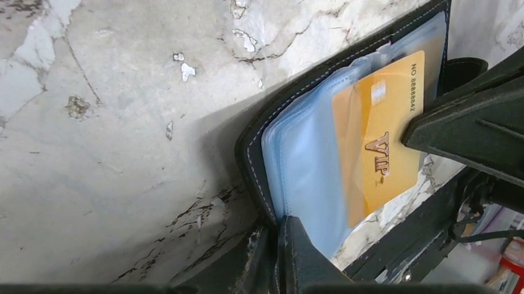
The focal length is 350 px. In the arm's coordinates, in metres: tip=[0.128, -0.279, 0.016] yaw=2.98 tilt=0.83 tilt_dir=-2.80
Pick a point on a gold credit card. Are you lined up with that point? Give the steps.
Gold credit card: pixel (382, 136)
Where the gripper would land if it went straight down: (268, 217)
Offset right in the image ≈ 0.065 m
Offset up in the image ≈ 0.024 m
Image right, in the arm's axes = (cos(yaw), sin(yaw)) = (cos(2.98), sin(2.98)) = (-0.987, 0.161)
Image up, in the arm's axes = (-sin(yaw), cos(yaw)) = (-0.161, -0.987)
Move = offset right × image right + offset up × image up = 0.065 × (-0.987, 0.161) + 0.024 × (-0.161, -0.987) = (-0.068, -0.013) m
Target = tip + move = (0.128, -0.279) + (-0.068, -0.013) = (0.060, -0.292) m
Distance to move = √((-0.068)² + (-0.013)²) = 0.069 m
Lined up (within 0.02 m)? 0.069 ≥ 0.02, so no
